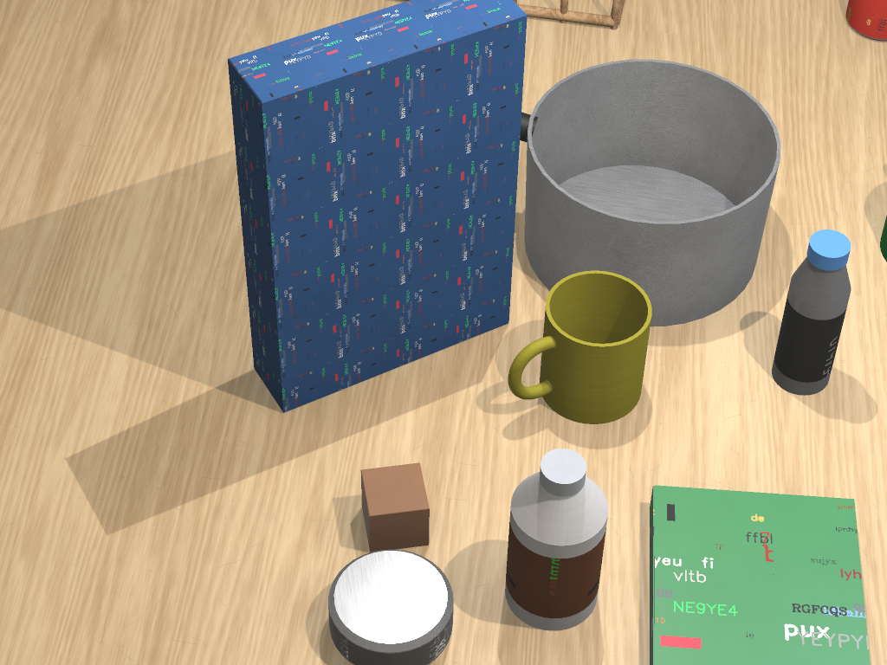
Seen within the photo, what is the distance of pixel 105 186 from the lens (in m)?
1.592

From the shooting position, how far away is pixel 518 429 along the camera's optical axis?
141.0 cm

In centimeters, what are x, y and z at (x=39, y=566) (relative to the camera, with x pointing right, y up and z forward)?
(-28.6, -16.6, 131.5)

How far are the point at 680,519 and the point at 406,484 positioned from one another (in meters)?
0.196

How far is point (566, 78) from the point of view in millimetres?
1521

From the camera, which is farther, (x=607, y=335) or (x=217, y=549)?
(x=607, y=335)

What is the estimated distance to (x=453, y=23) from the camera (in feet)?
4.129

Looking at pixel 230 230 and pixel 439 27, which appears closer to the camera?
pixel 439 27

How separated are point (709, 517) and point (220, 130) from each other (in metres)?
0.592

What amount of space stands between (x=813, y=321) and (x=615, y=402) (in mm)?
159

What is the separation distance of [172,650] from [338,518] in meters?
0.158

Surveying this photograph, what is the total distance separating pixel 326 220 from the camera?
51.22 inches

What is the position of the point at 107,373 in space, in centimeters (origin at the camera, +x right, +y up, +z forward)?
(-26.0, -3.2, 144.3)

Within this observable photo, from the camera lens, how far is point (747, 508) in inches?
52.30

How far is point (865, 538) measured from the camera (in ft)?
4.410

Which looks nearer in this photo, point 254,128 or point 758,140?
point 254,128

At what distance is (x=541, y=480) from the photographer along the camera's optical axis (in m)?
1.208
